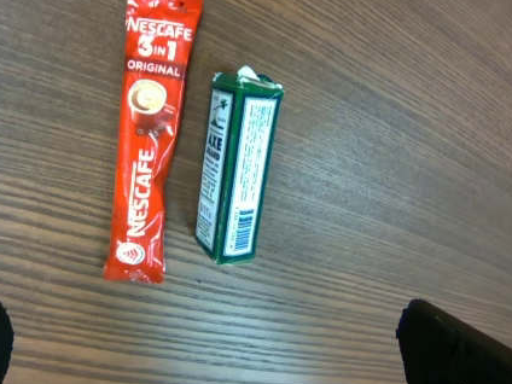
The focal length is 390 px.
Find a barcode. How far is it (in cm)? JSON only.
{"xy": [248, 213], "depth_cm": 20.6}
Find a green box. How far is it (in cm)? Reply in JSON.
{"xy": [248, 96], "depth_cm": 18.2}
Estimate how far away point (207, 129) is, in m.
0.218
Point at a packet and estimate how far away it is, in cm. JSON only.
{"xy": [164, 1], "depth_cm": 18.0}
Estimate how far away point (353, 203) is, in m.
0.278
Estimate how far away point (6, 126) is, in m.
0.182
